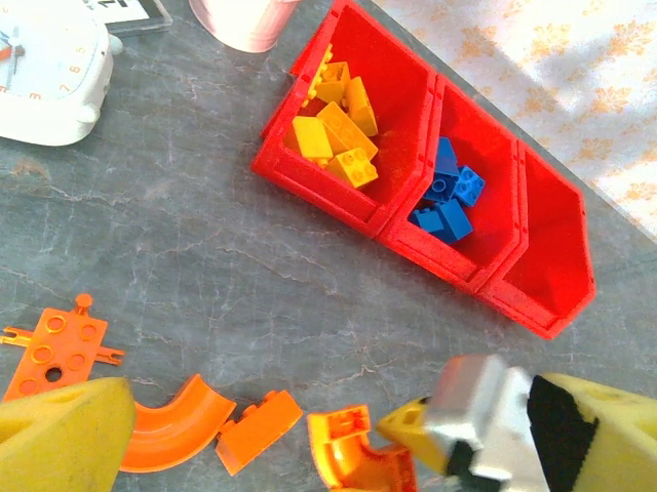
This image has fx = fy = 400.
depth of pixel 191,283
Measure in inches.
Approximately 10.9 inches.
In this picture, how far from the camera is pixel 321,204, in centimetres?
Approximately 32.4 centimetres.
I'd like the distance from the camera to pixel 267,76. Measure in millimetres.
Approximately 381 millimetres.
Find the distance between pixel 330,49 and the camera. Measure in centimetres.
Approximately 37.3 centimetres.
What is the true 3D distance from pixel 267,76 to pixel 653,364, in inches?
Approximately 26.7 inches.
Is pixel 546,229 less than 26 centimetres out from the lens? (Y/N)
N.
